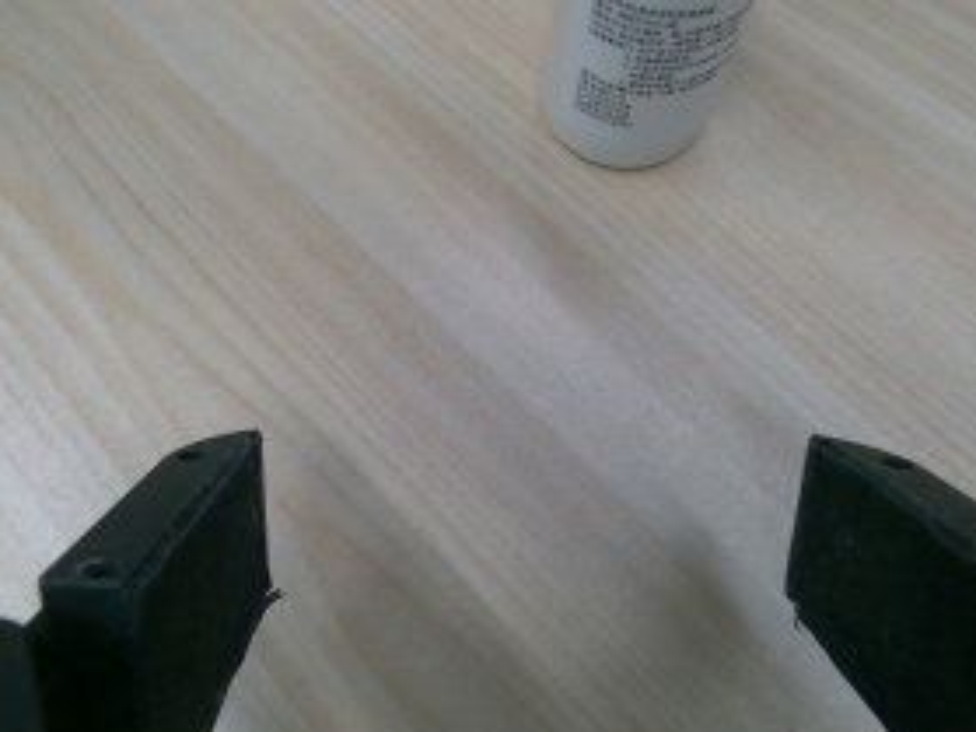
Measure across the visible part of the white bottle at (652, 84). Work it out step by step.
Real size: about 2.8 cm
Edges: (547, 84), (718, 84)
Size in pixels = 718 - 547 = 171 px
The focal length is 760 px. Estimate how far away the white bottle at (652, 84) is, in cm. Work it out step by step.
Distance from the camera = focal length * real size / size in pixels = 760 * 2.8 / 171 = 12.4 cm
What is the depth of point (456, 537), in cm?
11.9
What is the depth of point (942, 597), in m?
0.068
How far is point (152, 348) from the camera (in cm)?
12.9
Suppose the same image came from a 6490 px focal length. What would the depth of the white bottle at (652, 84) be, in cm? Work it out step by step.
Distance from the camera = focal length * real size / size in pixels = 6490 * 2.8 / 171 = 106.3 cm
